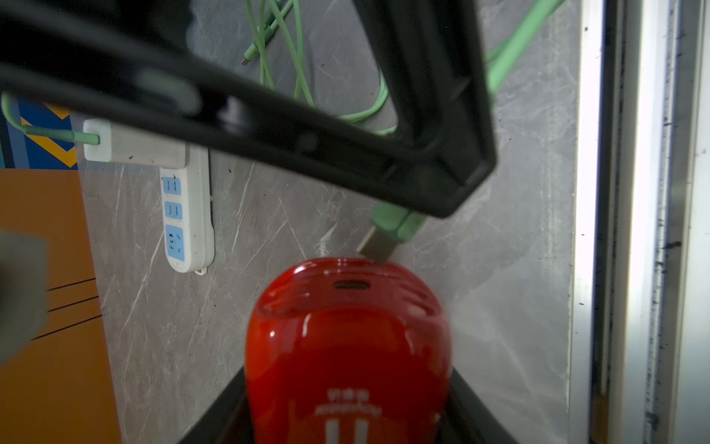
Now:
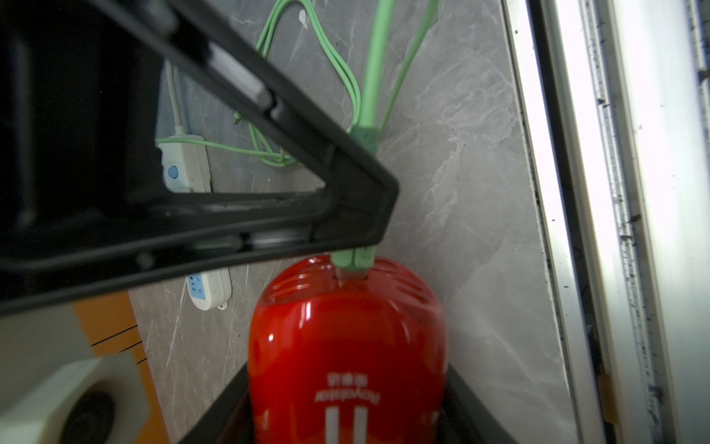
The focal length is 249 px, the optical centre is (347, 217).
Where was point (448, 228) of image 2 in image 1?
[473, 225]
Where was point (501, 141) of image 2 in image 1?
[551, 142]
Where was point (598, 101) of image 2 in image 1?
[665, 116]
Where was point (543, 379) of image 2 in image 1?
[544, 393]
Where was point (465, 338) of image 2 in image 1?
[469, 341]
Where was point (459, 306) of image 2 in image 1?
[469, 307]
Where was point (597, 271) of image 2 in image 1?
[624, 293]
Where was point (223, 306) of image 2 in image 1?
[202, 272]
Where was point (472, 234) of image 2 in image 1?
[499, 235]
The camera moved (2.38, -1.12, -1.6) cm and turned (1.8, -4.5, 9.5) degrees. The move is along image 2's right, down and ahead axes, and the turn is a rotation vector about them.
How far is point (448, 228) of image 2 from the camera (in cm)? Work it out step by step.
Same point in image 1: (473, 225)
Lens distortion: small
Corrected for the turn = (473, 225) rotated by (-1.8, 4.5, -9.5) degrees = (499, 210)
Disparity in x = 499 - 448 = 51 px
Pixels from centre = 499 - 347 = 152 px
Depth = (focal length * move right - pixels from centre * move ahead) / disparity = (249 * 2.38 - 152 * (-1.6)) / 51 = (592.62 - (-243.2)) / 51 = 835.82 / 51 = 16.4 cm
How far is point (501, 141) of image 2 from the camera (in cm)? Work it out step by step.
Same point in image 1: (551, 142)
Lens distortion: small
Corrected for the turn = (551, 142) rotated by (-1.8, 4.5, -9.5) degrees = (567, 110)
Disparity in x = 567 - 501 = 66 px
Pixels from centre = 567 - 347 = 220 px
Depth = (focal length * move right - pixels from centre * move ahead) / disparity = (249 * 2.38 - 220 * (-1.6)) / 66 = (592.62 - (-352)) / 66 = 944.62 / 66 = 14.3 cm
